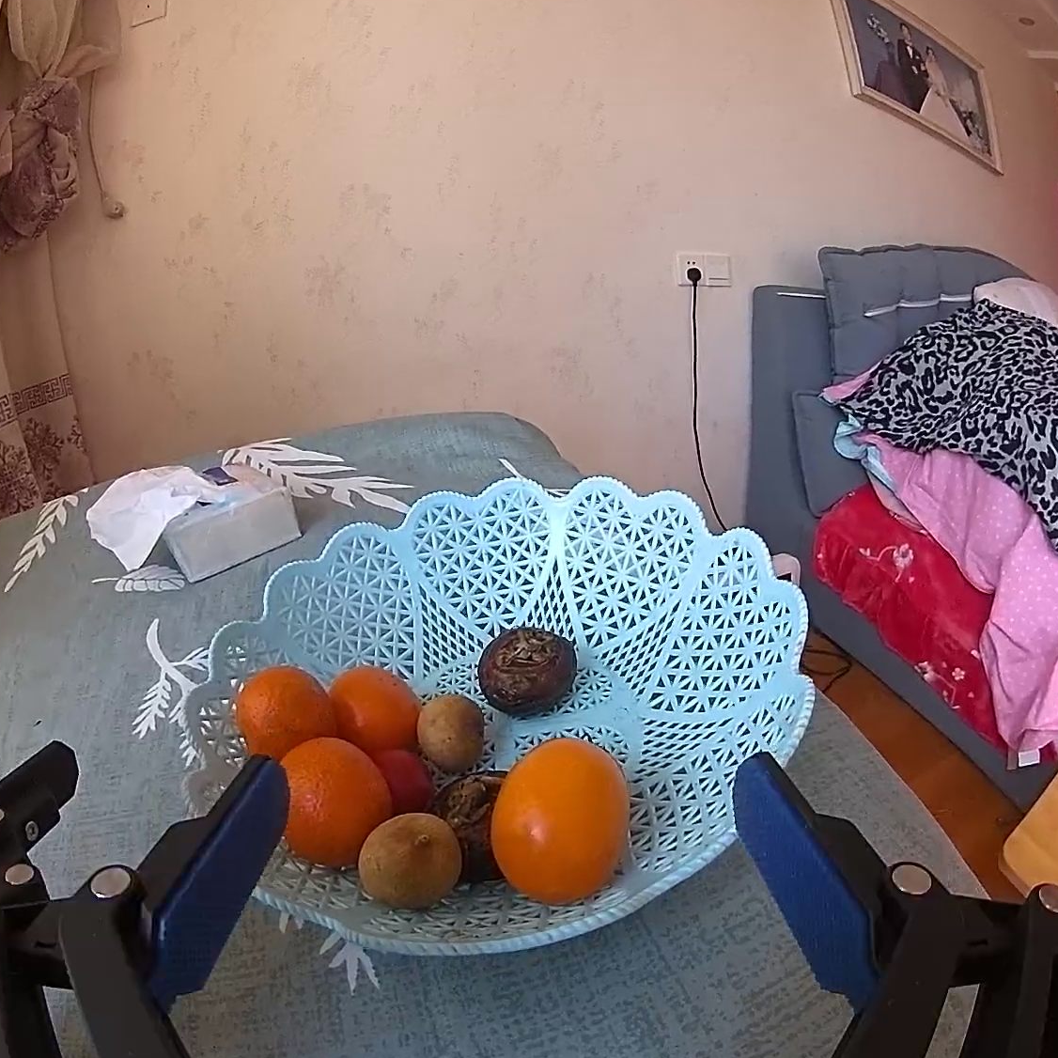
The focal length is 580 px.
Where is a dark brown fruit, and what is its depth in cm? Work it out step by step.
Pixel: (524, 670)
Opposite edges: (477, 671), (575, 671)
Apparent size = 575 − 477 = 98 px
Physical size ≈ 3.8 cm
Depth = focal length × physical size ÷ apparent size = 580 × 3.8 ÷ 98 = 22.5 cm
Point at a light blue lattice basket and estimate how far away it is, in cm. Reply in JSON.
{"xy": [681, 624], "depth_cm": 22.7}
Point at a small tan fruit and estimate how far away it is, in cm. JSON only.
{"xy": [410, 857], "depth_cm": 13.8}
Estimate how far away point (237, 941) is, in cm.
15.4
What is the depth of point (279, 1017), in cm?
13.1
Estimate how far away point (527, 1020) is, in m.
0.13
